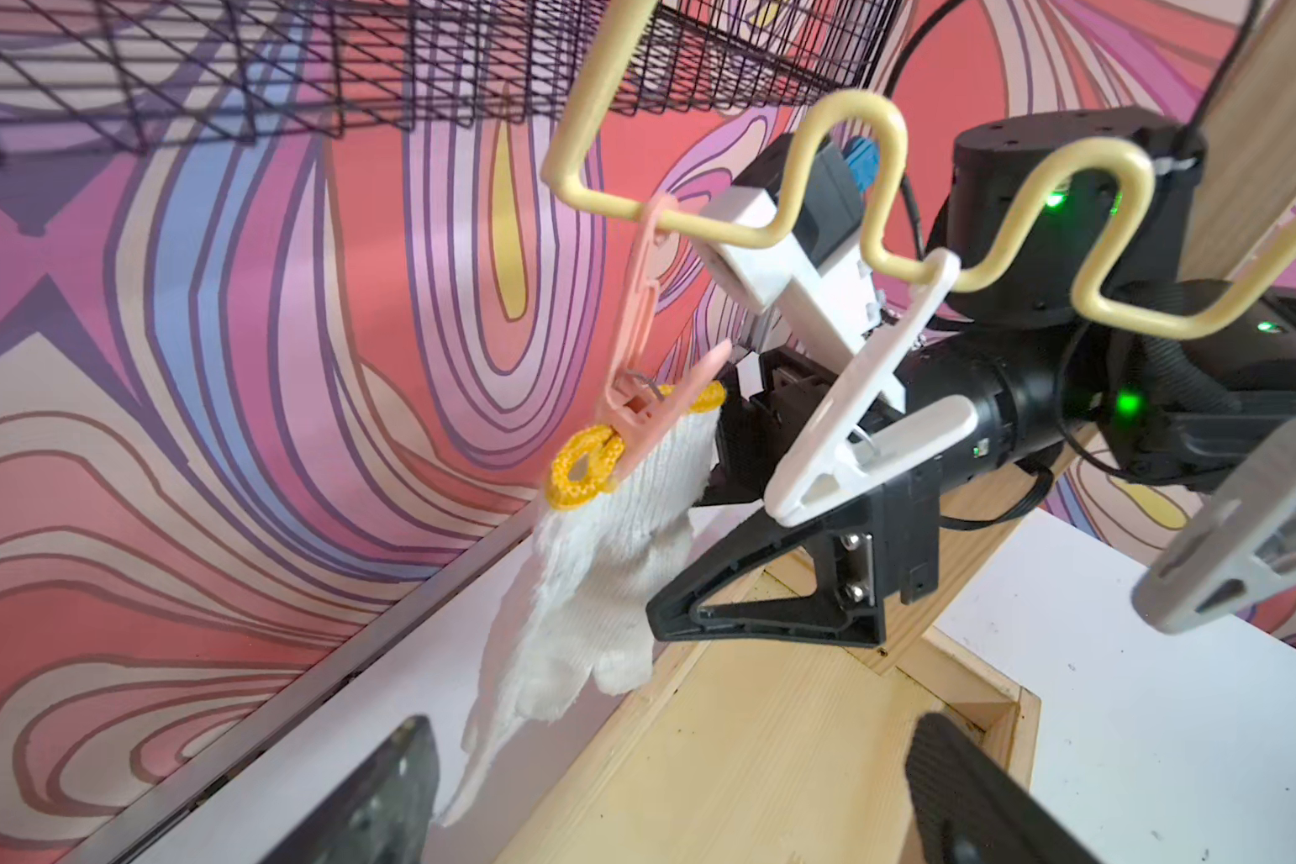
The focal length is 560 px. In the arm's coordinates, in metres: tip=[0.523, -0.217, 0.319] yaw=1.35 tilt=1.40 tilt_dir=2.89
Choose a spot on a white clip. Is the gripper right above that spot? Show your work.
White clip: pixel (831, 471)
Spot straight below the gripper: below the image
Gap right in the image ~ 0.050 m
Gap up in the image ~ 0.085 m
Image right, in the arm's axes = (cos(yaw), sin(yaw)) = (cos(1.35), sin(1.35)) = (0.219, 0.976)
Image up, in the arm's axes = (-sin(yaw), cos(yaw)) = (-0.976, 0.219)
Move = gap right * image right + gap up * image up = 0.050 * (0.219, 0.976) + 0.085 * (-0.976, 0.219) = (-0.072, 0.067) m
Target = tip + move = (0.523, -0.217) + (-0.072, 0.067) = (0.451, -0.150) m
Distance to move = sqrt((-0.072)**2 + 0.067**2) = 0.098 m
Lined up (within 0.02 m)? 0.098 >= 0.02, so no
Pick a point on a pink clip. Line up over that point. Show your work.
Pink clip: pixel (634, 408)
Spot straight below the gripper: below the image
Gap right in the image ~ -0.012 m
Gap up in the image ~ 0.089 m
Image right, in the arm's axes = (cos(yaw), sin(yaw)) = (cos(1.35), sin(1.35)) = (0.219, 0.976)
Image up, in the arm's axes = (-sin(yaw), cos(yaw)) = (-0.976, 0.219)
Move = gap right * image right + gap up * image up = -0.012 * (0.219, 0.976) + 0.089 * (-0.976, 0.219) = (-0.089, 0.008) m
Target = tip + move = (0.523, -0.217) + (-0.089, 0.008) = (0.434, -0.209) m
Distance to move = sqrt((-0.089)**2 + 0.008**2) = 0.089 m
Lined up before the move (within 0.02 m)? 0.089 >= 0.02, so no
